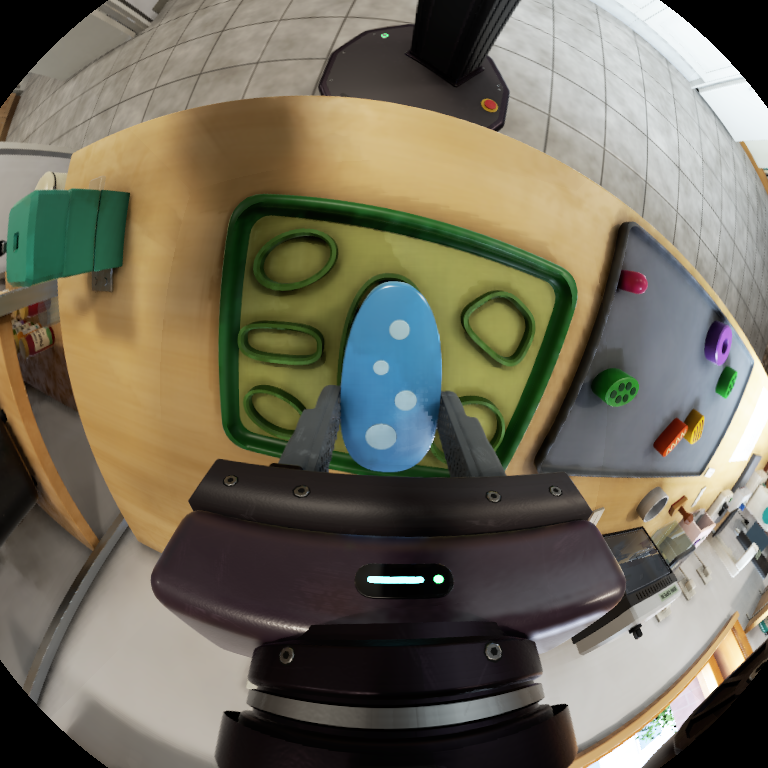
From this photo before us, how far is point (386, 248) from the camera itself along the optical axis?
6.61 inches

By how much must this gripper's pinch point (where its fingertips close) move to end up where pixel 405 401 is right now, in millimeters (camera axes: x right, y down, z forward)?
(8, -2, -13)

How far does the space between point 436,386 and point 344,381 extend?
4.8 centimetres

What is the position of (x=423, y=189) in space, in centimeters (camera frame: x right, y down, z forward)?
(2.6, -12.9, 15.8)

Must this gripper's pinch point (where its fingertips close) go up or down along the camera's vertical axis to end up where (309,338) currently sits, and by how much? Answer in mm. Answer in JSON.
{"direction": "up", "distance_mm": 43}

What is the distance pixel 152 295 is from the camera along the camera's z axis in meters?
0.181

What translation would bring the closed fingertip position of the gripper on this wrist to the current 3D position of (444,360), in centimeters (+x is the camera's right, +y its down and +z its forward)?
(4.0, -2.8, 3.6)

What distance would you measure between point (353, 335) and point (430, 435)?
7.2 cm

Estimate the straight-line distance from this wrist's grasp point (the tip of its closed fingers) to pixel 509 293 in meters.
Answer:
0.107

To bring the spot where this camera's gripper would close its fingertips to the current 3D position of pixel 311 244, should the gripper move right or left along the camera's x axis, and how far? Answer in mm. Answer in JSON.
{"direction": "left", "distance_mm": 50}

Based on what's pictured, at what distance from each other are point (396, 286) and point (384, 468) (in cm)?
10.7

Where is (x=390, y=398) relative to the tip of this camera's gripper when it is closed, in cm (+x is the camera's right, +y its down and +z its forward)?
(0.0, -0.4, -1.2)

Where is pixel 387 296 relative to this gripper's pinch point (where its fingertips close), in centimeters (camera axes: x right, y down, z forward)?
(-0.2, -5.2, -3.4)

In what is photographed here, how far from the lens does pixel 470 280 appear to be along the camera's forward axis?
176mm

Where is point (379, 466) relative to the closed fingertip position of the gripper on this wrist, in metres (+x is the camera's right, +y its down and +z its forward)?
(-0.006, 0.040, 0.007)

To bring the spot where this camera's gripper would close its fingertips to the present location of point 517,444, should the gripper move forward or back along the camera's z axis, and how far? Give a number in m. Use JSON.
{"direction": "forward", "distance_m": 0.054}

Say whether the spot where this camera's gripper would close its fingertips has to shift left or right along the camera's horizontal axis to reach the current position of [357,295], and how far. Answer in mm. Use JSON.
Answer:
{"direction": "left", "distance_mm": 20}

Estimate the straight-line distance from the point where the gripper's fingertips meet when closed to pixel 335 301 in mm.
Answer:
77

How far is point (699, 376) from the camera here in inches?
8.14

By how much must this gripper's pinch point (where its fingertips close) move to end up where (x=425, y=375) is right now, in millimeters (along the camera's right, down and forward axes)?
(18, -16, -18)
